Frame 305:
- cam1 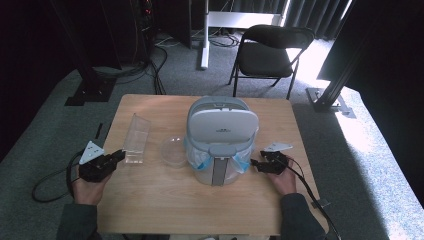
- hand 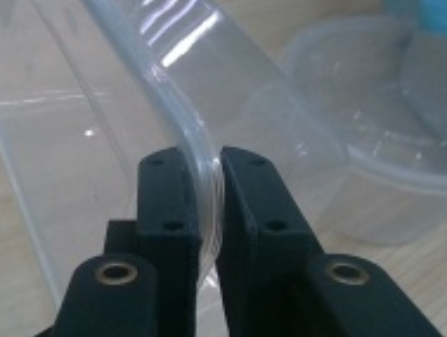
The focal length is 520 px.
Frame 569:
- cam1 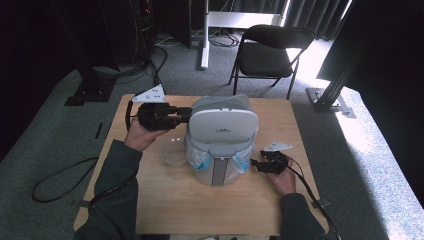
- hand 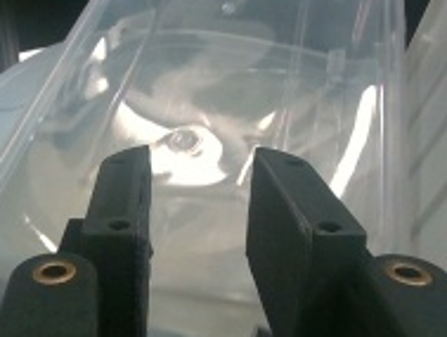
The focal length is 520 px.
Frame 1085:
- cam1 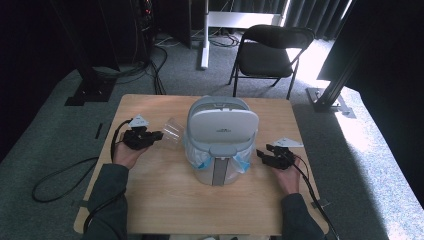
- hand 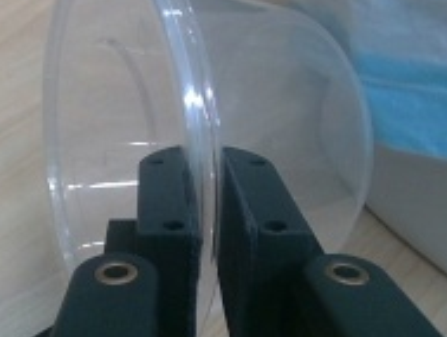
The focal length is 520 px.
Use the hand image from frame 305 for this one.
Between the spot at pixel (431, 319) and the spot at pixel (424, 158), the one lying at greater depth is the spot at pixel (424, 158).
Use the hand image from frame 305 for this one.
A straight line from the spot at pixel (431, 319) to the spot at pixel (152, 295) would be 21 centimetres long.
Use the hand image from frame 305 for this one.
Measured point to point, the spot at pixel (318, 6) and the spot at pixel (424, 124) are 15 centimetres apart.
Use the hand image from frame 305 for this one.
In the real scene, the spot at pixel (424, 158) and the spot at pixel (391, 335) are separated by 27 centimetres, point to point.
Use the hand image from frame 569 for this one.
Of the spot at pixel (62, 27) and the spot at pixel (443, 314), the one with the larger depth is the spot at pixel (62, 27).
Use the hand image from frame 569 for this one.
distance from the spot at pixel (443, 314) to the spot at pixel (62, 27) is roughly 165 centimetres
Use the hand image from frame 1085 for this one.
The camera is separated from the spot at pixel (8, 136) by 23 centimetres.
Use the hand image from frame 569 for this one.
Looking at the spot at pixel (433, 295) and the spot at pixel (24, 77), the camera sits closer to the spot at pixel (433, 295).
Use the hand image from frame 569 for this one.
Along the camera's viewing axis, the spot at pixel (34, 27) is 152 centimetres out.
